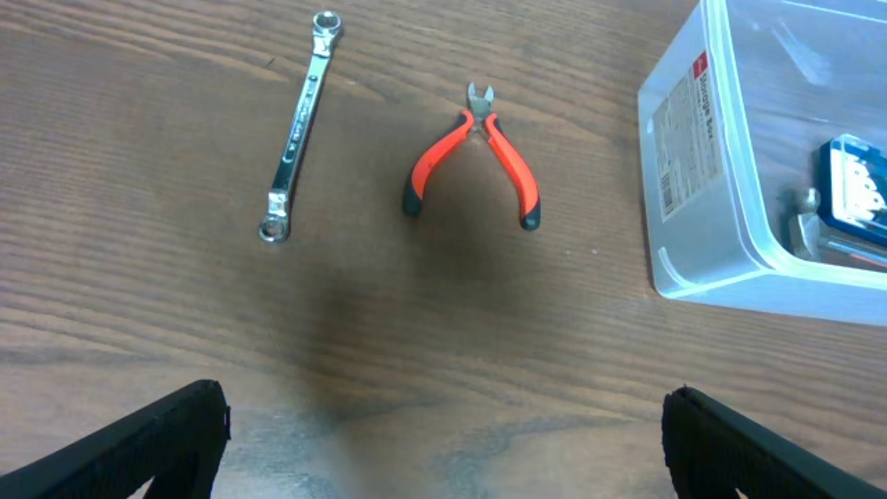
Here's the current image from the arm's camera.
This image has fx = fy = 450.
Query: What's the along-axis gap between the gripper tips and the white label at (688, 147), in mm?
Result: 158 mm
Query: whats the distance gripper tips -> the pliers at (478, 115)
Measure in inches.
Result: 9.6 in
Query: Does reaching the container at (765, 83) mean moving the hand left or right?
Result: Right
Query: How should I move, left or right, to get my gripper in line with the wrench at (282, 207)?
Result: Left
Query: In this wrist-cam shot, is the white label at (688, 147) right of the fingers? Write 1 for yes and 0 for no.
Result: 1
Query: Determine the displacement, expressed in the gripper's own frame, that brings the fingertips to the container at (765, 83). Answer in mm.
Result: Right: 238 mm; up: 37 mm; forward: 283 mm
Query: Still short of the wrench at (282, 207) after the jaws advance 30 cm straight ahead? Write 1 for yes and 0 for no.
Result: 0
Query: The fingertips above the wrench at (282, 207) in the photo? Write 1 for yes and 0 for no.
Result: 0
